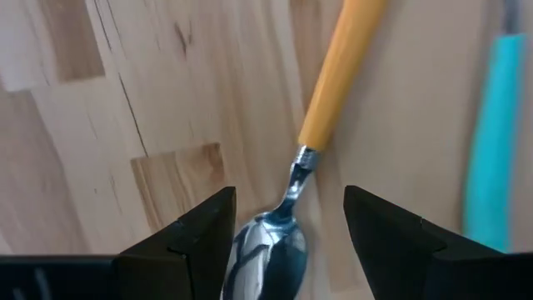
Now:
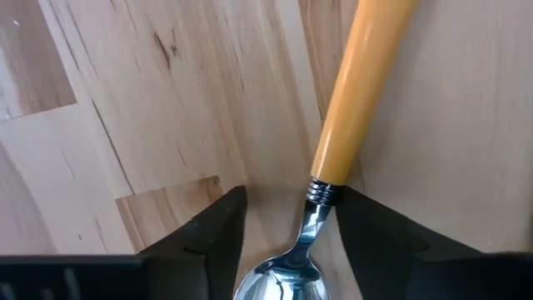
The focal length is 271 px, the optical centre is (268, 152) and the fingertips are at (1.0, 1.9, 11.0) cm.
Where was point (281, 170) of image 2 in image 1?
[270, 138]
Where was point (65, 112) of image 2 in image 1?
[94, 83]
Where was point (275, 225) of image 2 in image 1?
[264, 185]
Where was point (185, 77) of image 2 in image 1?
[197, 60]
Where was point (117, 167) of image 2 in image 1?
[135, 130]
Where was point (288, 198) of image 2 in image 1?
[276, 161]
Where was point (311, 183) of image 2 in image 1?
[298, 150]
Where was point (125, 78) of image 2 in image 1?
[148, 59]
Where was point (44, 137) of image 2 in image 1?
[74, 102]
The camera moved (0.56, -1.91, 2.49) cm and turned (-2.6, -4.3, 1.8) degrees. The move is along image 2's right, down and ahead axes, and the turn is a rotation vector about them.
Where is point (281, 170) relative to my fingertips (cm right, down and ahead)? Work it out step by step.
Same point in image 1: (270, 138)
Lens distortion: small
Corrected for the turn = (270, 138) rotated by (2.6, 4.3, -1.8) degrees = (290, 125)
Shift in y = 125 - 170 = -45 px
Pixels from centre = 125 - 152 = -27 px
Depth = (focal length * move down - pixels from centre * move ahead) / shift = (271 * (-1.91) - (-27) * 2.49) / (-45) = (-517.61 - (-67.23)) / (-45) = -450.38 / (-45) = 10.0 cm
Right of the camera = (x - centre x) * depth / focal length = (281 - 268) * 10.0 / 271 = 0.5 cm
Down from the camera = (y - centre y) * depth / focal length = (170 - 152) * 10.0 / 271 = 0.7 cm
Offset = (right, down, depth) - fingertips = (0.5, 0.7, 10.0) - (1.0, 1.9, 11.0) = (-0.5, -1.2, -1.0) cm
If I closed now, would that point be between the fingertips? maybe
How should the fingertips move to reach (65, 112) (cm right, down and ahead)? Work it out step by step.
Same point in image 1: (94, 83)
Lens distortion: small
Corrected for the turn = (94, 83) rotated by (2.6, 4.3, -1.8) degrees = (117, 78)
Shift in x = 117 - 65 = 52 px
Pixels from centre = 117 - 268 = -151 px
Depth = (focal length * move right - pixels from centre * move ahead) / shift = (271 * 0.56 - (-151) * 2.49) / 52 = (151.76 - (-375.99)) / 52 = 527.75 / 52 = 10.1 cm
Right of the camera: about -7.7 cm
Down from the camera: about -1.5 cm
Offset = (right, down, depth) - fingertips = (-7.7, -1.5, 10.1) - (1.0, 1.9, 11.0) = (-8.7, -3.4, -0.9) cm
If I closed now, would that point be between the fingertips? no
